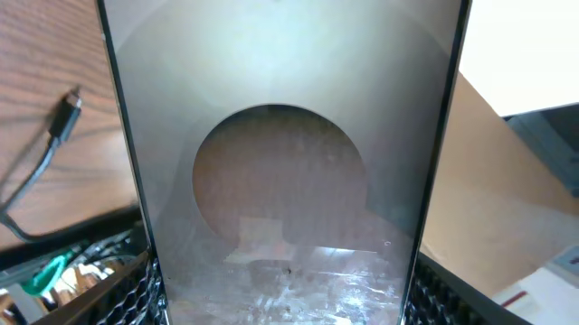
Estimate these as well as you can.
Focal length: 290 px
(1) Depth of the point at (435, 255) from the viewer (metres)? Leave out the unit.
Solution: 0.900
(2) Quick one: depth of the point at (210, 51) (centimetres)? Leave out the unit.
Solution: 6.6
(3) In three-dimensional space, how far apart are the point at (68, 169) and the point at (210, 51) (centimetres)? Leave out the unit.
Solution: 25.5
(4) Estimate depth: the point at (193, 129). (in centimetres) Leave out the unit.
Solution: 7.3
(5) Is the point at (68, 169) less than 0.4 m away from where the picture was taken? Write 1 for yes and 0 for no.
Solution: 1
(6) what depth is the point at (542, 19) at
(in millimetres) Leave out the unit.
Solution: 534
